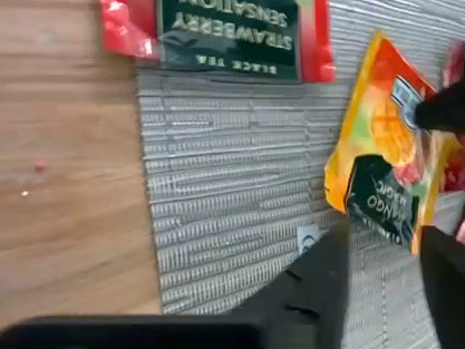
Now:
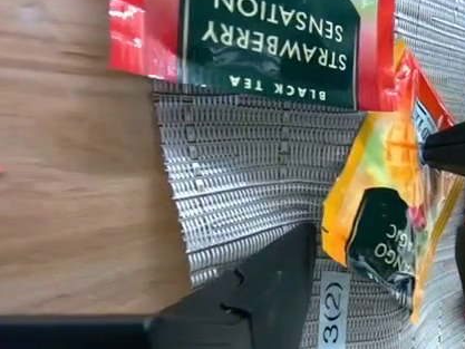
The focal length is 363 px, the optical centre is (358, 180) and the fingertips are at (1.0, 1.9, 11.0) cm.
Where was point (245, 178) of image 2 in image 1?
[221, 145]
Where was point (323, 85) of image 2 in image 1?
[273, 61]
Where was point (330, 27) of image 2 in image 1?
[275, 15]
